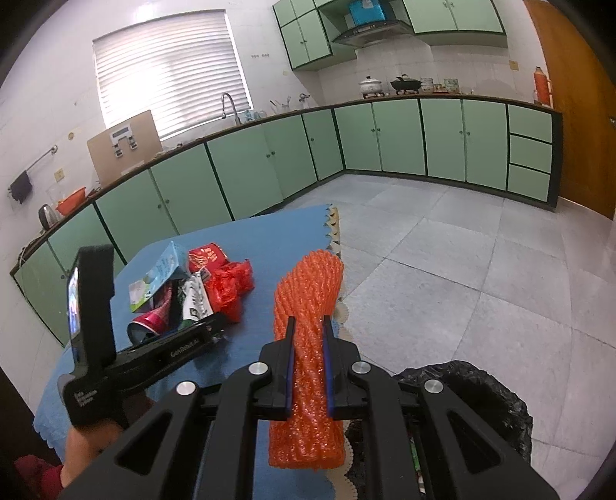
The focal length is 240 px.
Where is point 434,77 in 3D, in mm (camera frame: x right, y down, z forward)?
(1188, -1734, 1480)

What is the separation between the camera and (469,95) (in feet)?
3.49

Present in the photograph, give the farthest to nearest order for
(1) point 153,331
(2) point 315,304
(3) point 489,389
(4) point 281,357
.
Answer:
(3) point 489,389 > (1) point 153,331 > (2) point 315,304 > (4) point 281,357

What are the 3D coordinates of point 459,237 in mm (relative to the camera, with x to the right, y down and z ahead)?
(809, -131, 1080)

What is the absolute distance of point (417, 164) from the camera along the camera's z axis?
1.76 meters

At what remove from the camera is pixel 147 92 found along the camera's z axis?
126.5 centimetres

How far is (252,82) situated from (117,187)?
171.9 cm

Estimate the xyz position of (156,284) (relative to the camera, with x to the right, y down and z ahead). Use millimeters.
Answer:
(-200, 30, 264)

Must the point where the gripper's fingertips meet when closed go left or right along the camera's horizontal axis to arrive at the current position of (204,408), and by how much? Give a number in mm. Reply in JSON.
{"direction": "left", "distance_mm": 35}

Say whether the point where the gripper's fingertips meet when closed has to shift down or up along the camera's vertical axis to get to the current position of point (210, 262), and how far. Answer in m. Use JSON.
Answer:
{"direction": "up", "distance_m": 0.035}

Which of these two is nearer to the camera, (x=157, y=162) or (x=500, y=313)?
(x=500, y=313)

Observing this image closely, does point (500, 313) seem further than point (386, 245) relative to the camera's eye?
No

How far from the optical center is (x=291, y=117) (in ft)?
5.74

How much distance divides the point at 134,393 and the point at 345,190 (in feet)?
6.72

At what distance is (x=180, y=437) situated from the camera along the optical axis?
42mm

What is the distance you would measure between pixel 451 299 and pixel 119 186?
1850 millimetres

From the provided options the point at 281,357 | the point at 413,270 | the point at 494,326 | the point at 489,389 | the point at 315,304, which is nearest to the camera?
the point at 281,357

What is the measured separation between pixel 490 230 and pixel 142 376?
149.8 cm

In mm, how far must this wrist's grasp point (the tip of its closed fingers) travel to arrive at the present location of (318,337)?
22

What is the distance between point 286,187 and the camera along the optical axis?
6.403ft

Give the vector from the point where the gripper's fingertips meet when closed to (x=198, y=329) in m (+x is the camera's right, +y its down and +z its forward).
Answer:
(-0.074, 0.009, 0.012)

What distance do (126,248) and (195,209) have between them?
0.56 metres

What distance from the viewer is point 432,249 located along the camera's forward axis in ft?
3.46

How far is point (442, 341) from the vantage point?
2.185 feet

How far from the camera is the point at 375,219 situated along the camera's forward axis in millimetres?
1423

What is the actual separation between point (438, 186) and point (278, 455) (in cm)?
204.5

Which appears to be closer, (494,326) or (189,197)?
(494,326)
